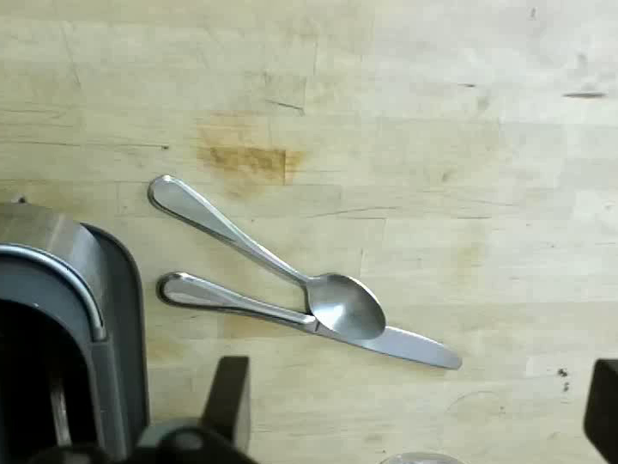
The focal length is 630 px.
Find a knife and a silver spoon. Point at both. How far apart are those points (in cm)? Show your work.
Knife: at (187, 290), depth ≈ 44.2 cm
Silver spoon: at (344, 306), depth ≈ 47.1 cm
Offset across the image ≈ 11.3 cm
Depth offset = 47.1 - 44.2 = 2.9 cm
Total distance = √(offset across the image² + depth offset²) = √(11.3² + 2.9²) = 11.7 cm
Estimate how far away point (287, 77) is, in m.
0.40
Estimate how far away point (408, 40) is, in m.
0.40
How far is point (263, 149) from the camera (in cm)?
41.2
